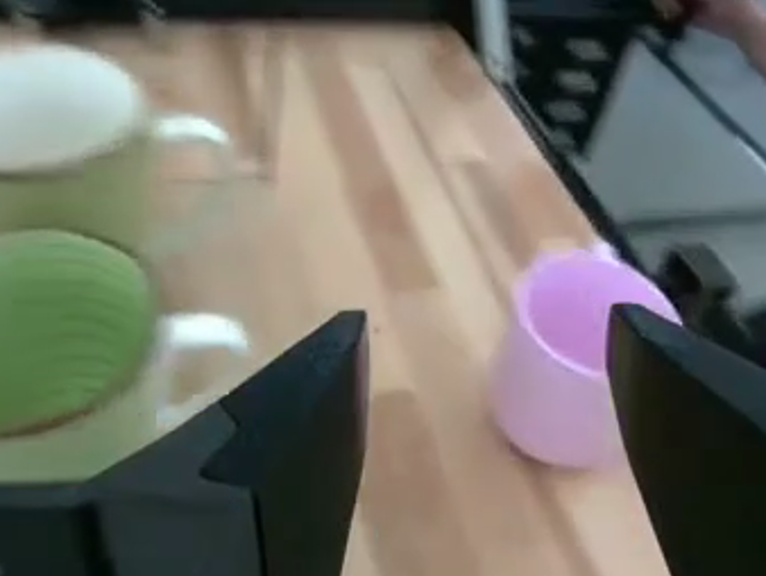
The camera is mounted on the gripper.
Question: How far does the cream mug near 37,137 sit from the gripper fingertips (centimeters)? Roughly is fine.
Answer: 27 centimeters.

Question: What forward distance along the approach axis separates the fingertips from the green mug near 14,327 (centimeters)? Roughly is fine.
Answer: 13 centimeters.

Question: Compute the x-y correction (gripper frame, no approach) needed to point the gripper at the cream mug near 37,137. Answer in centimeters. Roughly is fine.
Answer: Left: 17 centimeters and down: 2 centimeters.

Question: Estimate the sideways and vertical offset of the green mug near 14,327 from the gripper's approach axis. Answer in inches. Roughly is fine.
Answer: Left: 6 inches and down: 3 inches.

